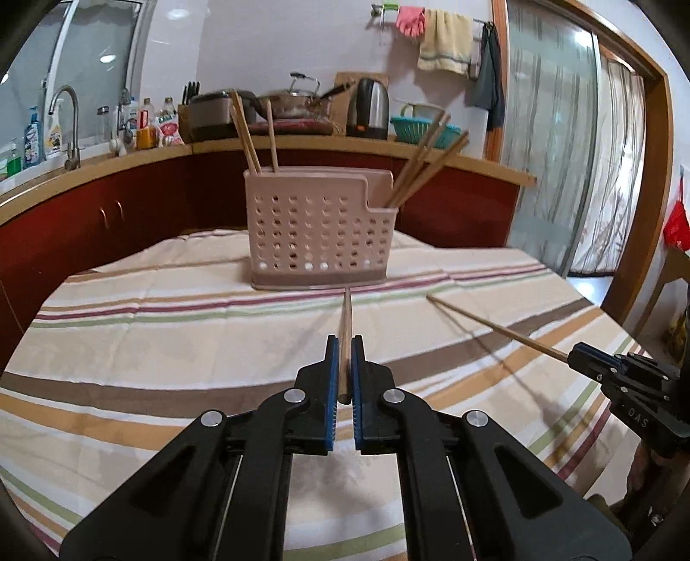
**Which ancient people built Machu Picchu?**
Machu Picchu was built by the Inca.

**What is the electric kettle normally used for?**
Boiling water

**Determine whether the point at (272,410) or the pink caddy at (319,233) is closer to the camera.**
The point at (272,410), I think.

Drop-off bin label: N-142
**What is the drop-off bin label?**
The drop-off bin label is N-142.

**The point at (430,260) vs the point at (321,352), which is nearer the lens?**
I'd say the point at (321,352).

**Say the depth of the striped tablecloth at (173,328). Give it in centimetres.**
The depth is 25.1 centimetres.

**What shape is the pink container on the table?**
Roughly rectangular and boxy

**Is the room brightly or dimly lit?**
The room is fairly brightly lit.

